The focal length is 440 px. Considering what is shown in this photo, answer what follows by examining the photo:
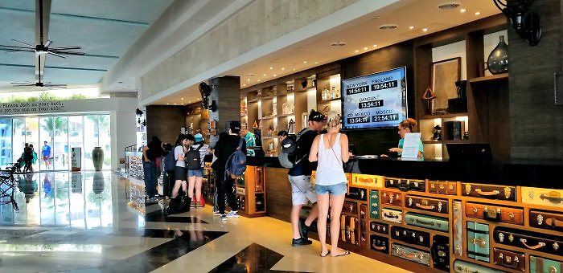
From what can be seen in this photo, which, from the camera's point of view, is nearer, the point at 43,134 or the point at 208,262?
the point at 208,262

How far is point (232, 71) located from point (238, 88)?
1013mm

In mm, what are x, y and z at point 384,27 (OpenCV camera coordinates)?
(1492, -1573, 6367)

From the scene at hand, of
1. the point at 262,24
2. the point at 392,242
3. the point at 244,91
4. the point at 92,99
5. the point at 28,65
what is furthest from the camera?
the point at 92,99

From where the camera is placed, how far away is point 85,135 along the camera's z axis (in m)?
25.8

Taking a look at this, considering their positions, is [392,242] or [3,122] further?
[3,122]

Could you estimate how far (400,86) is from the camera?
7633 mm

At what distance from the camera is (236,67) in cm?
879

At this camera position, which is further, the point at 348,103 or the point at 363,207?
the point at 348,103

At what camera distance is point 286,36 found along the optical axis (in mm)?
6941

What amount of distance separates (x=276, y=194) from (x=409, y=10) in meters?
3.28

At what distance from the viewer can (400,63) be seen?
7.70m

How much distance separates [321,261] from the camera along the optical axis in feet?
14.7

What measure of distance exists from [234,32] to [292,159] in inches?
184

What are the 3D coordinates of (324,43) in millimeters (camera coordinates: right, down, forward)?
(699, -1509, 7164)

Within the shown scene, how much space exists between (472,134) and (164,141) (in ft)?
44.1

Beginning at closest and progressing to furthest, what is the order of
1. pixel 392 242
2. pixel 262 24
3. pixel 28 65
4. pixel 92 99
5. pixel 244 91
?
pixel 392 242 < pixel 262 24 < pixel 244 91 < pixel 28 65 < pixel 92 99

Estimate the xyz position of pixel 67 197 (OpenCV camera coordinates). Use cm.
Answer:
(-541, 155, 1113)

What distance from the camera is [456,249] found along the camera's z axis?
3.63m

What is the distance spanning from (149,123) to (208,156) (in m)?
9.09

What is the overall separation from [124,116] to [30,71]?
5.96m

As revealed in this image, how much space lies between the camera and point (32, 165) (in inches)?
1005

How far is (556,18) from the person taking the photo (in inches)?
143
